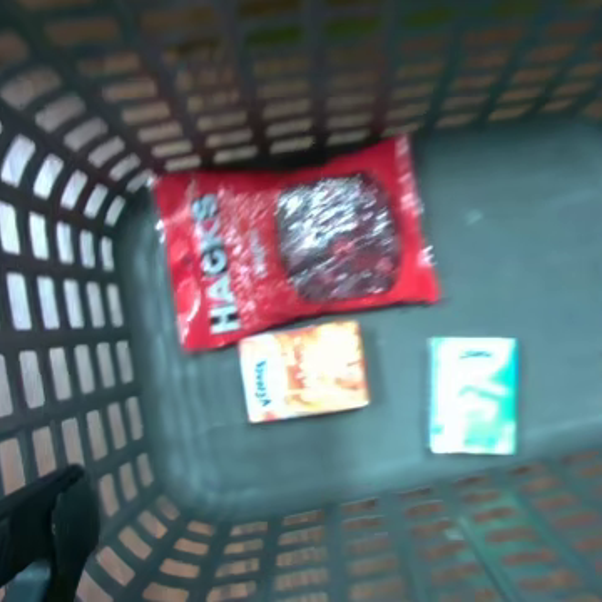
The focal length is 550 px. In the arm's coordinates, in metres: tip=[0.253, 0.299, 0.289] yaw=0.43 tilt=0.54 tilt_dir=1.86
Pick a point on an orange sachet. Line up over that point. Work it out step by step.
Orange sachet: pixel (305, 372)
Going straight down, the gripper lands at: (334, 384)
Offset right in the picture ≈ -0.018 m
Offset up in the picture ≈ 0.008 m
Picture right, in the arm's axes = (cos(yaw), sin(yaw)) = (cos(0.43), sin(0.43)) = (0.909, 0.417)
Picture up, in the arm's axes = (-sin(yaw), cos(yaw)) = (-0.417, 0.909)
Move = offset right × picture right + offset up × picture up = -0.018 × (0.909, 0.417) + 0.008 × (-0.417, 0.909) = (-0.020, 0.000) m
New position = tip + move = (0.253, 0.299) + (-0.020, 0.000) = (0.233, 0.299) m
Length of the move = √((-0.020)² + 0.000²) = 0.02000 m
Already lined up (within 0.02 m)? 0.02000 ≥ 0.02, so no
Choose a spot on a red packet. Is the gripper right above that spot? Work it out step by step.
Red packet: pixel (293, 243)
Going straight down, the gripper lands at: (334, 384)
Offset right in the picture ≈ -0.027 m
Offset up in the picture ≈ 0.087 m
Picture right, in the arm's axes = (cos(yaw), sin(yaw)) = (cos(0.43), sin(0.43)) = (0.909, 0.417)
Picture up, in the arm's axes = (-sin(yaw), cos(yaw)) = (-0.417, 0.909)
Move = offset right × picture right + offset up × picture up = -0.027 × (0.909, 0.417) + 0.087 × (-0.417, 0.909) = (-0.061, 0.068) m
New position = tip + move = (0.253, 0.299) + (-0.061, 0.068) = (0.192, 0.367) m
Length of the move = √((-0.061)² + 0.068²) = 0.091 m
Lined up (within 0.02 m)? 0.091 ≥ 0.02, so no
